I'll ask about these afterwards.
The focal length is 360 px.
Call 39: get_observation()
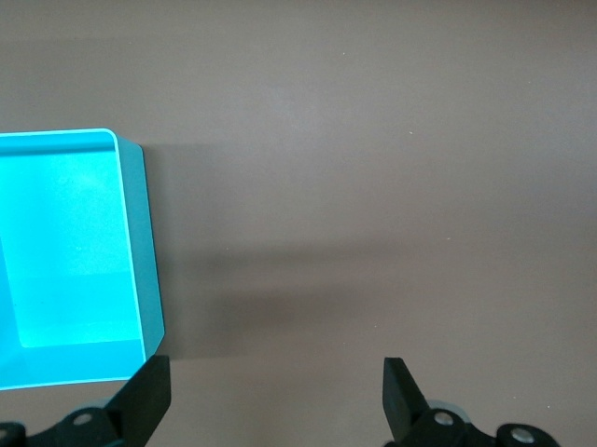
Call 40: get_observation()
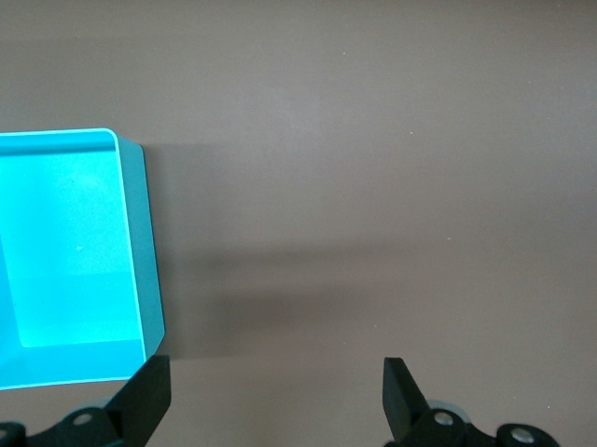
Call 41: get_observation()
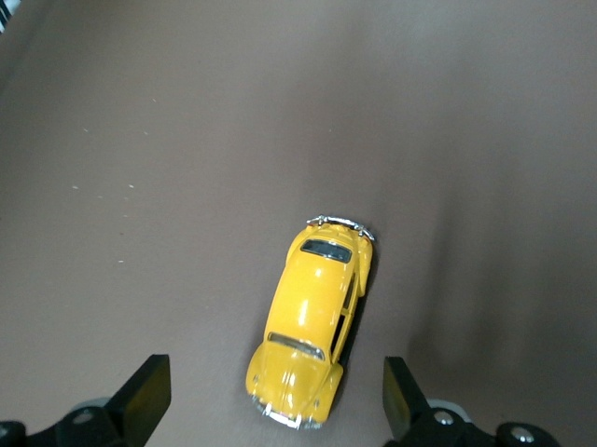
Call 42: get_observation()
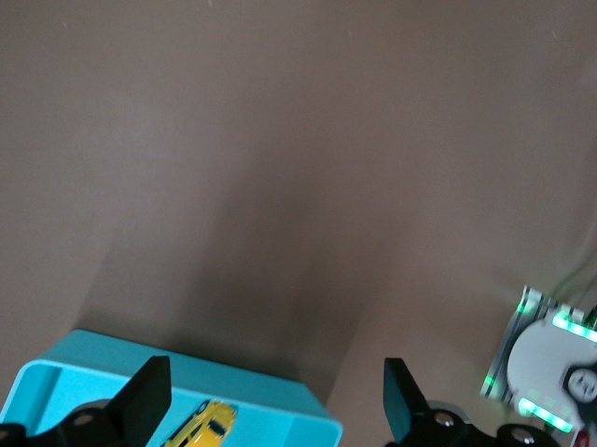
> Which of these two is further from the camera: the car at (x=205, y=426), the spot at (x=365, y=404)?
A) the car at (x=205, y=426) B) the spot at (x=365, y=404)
B
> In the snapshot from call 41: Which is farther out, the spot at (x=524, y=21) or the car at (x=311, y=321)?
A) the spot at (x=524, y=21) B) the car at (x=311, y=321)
A
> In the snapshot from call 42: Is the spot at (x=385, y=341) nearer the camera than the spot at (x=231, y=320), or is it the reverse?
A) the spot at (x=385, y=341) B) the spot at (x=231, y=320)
B
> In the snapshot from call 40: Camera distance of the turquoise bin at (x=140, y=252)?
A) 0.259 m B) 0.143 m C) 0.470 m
C
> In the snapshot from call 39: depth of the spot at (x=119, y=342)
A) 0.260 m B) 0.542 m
B
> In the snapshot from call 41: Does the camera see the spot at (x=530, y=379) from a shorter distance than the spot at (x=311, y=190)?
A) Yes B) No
A
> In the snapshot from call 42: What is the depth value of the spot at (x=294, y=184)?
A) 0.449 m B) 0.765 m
A
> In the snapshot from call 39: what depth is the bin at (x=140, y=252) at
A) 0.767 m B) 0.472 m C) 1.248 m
B
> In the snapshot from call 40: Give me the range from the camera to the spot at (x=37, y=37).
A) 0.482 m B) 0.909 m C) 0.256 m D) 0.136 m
A
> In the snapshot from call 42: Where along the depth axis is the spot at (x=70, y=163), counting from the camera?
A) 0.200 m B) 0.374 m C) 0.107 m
B
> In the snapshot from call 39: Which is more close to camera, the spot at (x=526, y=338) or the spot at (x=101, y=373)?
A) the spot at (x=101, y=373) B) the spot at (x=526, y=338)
A
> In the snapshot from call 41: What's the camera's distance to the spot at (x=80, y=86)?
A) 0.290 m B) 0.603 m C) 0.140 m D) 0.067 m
A
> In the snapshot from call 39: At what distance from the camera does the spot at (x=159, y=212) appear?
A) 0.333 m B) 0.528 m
B
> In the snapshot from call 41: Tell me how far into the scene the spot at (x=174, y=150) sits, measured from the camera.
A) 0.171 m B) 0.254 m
B
